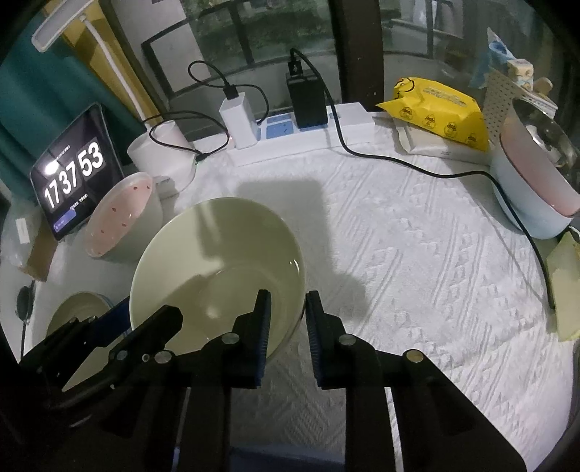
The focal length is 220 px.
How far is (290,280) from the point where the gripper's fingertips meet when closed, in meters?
0.025

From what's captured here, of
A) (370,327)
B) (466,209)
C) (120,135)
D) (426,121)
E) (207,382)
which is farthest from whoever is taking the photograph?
(120,135)

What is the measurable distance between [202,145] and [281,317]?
285 mm

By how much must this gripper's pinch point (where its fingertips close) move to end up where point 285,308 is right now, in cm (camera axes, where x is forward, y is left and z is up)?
(2.6, 0.2, -1.5)

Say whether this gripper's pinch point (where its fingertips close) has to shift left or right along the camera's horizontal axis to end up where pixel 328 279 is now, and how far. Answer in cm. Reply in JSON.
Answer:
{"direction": "right", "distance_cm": 3.2}

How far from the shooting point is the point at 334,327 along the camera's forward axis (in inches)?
3.49

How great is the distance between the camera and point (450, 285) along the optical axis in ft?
0.461

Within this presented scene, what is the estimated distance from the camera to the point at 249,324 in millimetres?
89

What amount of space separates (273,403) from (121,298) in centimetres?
20.0

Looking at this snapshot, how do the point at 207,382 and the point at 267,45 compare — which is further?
the point at 267,45

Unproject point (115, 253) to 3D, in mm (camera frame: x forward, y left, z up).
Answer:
(176, 173, -17)

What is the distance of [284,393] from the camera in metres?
0.130

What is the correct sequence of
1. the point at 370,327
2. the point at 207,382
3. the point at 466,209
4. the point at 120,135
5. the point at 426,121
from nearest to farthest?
the point at 207,382
the point at 370,327
the point at 466,209
the point at 426,121
the point at 120,135

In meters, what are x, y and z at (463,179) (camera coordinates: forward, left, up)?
(0.186, -0.198, 0.064)

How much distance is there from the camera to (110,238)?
0.226 metres

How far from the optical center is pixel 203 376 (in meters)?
0.057

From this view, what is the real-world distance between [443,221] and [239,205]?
7.03 inches

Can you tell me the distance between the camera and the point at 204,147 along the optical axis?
307 mm

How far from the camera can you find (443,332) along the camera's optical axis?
0.409 ft

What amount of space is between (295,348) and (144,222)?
18.2cm

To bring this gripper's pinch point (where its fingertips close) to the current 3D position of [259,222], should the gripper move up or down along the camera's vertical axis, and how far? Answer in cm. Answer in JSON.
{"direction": "up", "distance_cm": 4.6}

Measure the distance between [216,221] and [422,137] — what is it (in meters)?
0.242

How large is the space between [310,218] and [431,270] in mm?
118

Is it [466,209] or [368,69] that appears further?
[368,69]

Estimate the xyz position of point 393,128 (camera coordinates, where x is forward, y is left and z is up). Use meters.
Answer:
(0.250, -0.142, 0.145)

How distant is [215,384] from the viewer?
0.055 meters

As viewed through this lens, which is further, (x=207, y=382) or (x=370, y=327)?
(x=370, y=327)
